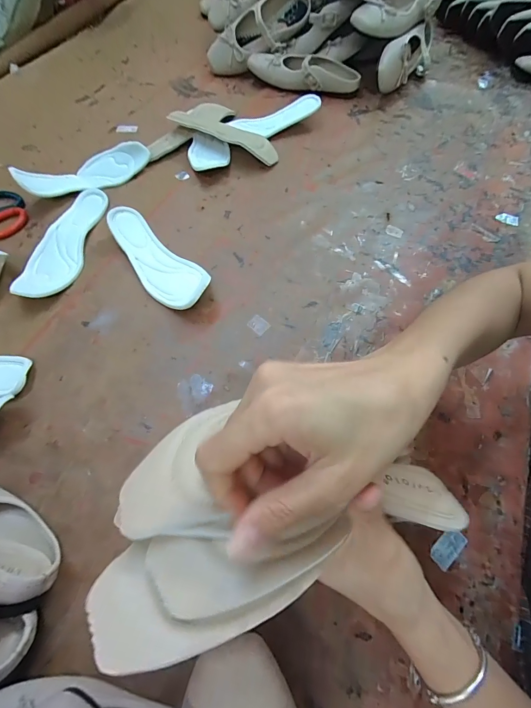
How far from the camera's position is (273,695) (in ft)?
0.73

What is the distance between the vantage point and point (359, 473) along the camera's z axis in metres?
0.15

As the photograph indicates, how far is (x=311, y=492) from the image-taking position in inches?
5.94

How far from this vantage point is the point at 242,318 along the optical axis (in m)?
0.44

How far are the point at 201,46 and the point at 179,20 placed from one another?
16.1 cm

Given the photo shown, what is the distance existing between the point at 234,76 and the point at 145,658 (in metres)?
0.99

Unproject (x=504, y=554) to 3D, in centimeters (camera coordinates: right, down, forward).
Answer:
(23.6, 19.6, 32.2)

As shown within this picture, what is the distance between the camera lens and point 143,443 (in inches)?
14.64

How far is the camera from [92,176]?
588mm

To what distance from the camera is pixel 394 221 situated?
0.53 metres

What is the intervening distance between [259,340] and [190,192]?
0.31 m

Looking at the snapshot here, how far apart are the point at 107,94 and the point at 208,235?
20.91 inches

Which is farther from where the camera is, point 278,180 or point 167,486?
point 278,180

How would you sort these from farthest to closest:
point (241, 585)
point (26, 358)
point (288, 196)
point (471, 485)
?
point (288, 196), point (26, 358), point (471, 485), point (241, 585)

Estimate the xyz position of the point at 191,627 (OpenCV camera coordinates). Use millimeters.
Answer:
(-34, 126, 160)

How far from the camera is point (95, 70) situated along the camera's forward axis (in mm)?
763

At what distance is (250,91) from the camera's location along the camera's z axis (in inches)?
28.16

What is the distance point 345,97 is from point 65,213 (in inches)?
24.58

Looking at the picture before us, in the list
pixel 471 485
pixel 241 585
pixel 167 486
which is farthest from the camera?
pixel 471 485

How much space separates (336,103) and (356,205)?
32.2cm

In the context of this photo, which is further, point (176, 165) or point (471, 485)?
point (176, 165)

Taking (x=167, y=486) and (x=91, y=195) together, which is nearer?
(x=167, y=486)

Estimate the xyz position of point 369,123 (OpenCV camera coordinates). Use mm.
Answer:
(218, -481, 646)
